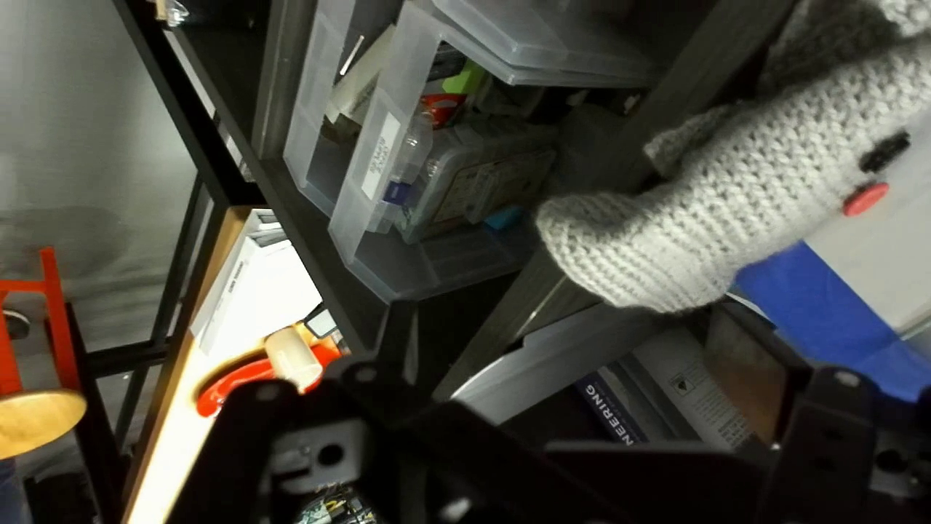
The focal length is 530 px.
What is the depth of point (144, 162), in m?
1.762
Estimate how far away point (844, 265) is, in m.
0.286
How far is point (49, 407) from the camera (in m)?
1.457
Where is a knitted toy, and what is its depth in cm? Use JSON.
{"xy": [758, 161], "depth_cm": 20.6}
